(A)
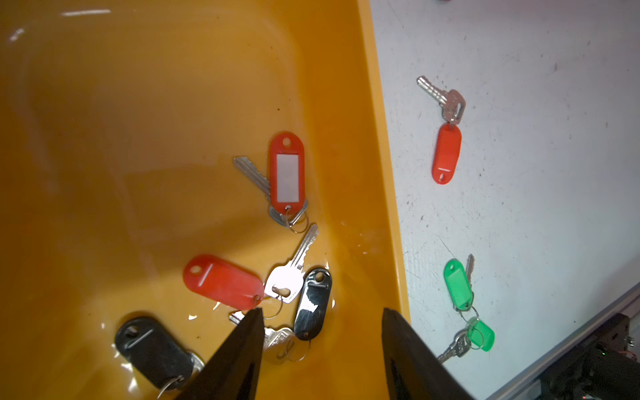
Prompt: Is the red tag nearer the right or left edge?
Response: right

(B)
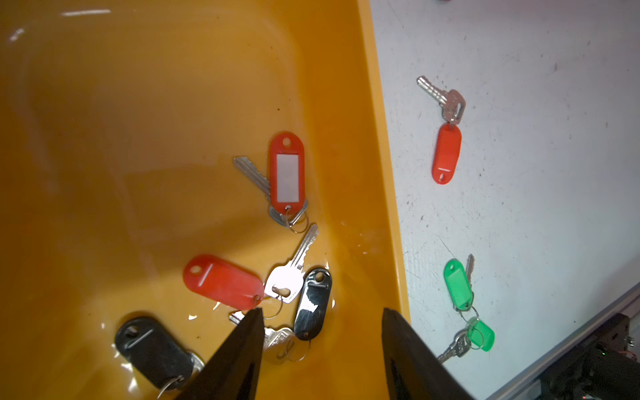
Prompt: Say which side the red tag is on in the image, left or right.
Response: right

